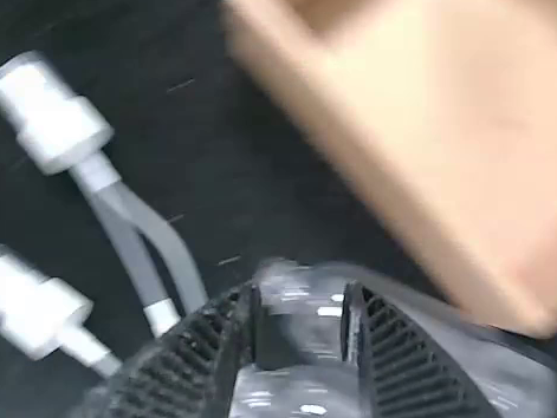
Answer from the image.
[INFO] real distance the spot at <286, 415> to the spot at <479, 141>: 143 millimeters
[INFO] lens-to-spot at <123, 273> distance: 223 millimeters
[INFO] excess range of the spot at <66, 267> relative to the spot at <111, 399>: 130 millimeters
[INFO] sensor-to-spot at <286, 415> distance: 214 millimeters
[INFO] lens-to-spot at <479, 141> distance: 235 millimeters
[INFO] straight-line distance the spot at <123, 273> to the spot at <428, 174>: 136 millimeters
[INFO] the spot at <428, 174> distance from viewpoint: 233 millimeters
